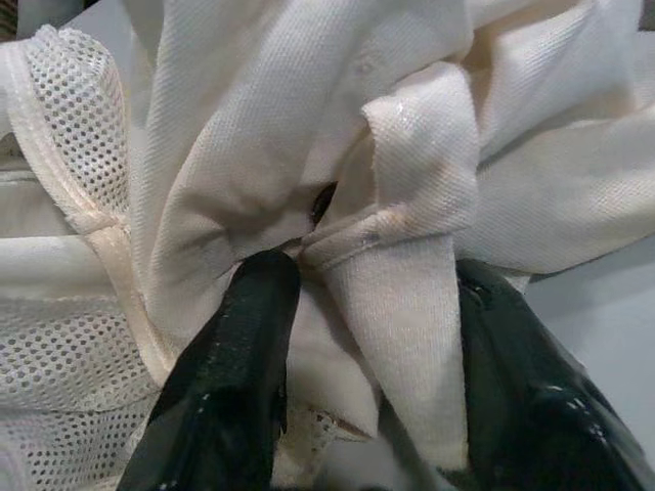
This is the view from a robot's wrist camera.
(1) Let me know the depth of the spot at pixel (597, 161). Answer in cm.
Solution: 9.6cm.
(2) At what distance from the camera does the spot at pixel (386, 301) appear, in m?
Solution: 0.076m.
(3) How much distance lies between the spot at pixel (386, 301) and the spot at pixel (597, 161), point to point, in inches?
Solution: 2.5in.
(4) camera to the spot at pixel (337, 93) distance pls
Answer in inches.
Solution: 2.9in.
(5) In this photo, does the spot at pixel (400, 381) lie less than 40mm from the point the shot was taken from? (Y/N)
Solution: N.
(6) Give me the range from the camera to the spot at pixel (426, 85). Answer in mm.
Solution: 69mm.
